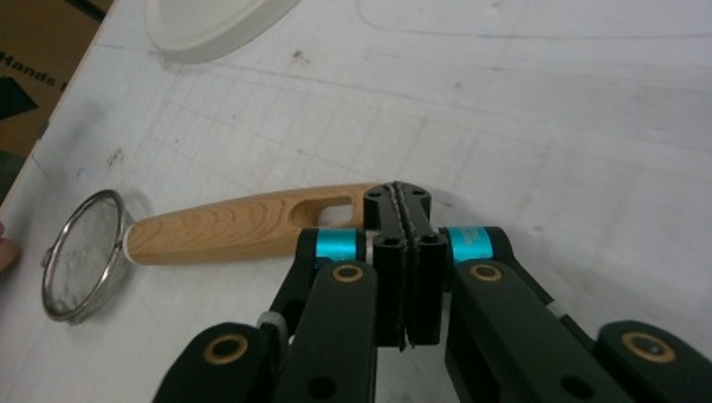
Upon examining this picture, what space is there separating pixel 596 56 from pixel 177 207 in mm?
181

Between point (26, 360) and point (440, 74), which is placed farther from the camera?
point (26, 360)

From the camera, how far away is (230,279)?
0.475 feet

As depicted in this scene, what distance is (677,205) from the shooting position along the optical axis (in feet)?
0.254

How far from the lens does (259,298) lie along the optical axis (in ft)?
0.435

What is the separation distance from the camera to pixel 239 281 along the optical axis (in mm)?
142

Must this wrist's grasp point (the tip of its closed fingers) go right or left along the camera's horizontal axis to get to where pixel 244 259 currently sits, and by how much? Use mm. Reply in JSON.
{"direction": "left", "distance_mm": 51}

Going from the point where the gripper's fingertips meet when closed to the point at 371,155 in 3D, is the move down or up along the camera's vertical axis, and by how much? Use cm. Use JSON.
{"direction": "up", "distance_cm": 2.2}

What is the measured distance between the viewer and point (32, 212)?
0.971ft

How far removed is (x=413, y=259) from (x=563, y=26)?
84 millimetres

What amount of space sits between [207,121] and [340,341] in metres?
0.174

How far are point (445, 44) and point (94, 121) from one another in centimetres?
28.5

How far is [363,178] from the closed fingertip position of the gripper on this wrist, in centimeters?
1.9

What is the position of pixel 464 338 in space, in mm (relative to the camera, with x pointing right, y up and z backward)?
(20, -25, -66)

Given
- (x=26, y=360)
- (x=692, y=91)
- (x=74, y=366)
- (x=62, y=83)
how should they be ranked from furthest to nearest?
(x=62, y=83), (x=26, y=360), (x=74, y=366), (x=692, y=91)

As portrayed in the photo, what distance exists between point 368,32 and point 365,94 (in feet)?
0.097

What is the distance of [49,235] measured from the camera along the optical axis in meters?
0.262

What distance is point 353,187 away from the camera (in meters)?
0.111

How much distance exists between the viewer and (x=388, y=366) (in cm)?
10.0

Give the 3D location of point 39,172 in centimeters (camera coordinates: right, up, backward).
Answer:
(-27.9, 2.5, -32.0)

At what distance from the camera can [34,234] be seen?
0.279 m

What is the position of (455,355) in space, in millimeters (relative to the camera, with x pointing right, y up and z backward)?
(19, -30, -70)

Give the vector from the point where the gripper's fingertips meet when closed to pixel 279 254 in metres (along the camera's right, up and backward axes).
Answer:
(-0.035, -0.012, -0.013)

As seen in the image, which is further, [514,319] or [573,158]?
[573,158]

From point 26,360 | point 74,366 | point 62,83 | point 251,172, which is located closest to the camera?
point 251,172

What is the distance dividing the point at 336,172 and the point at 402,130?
28mm
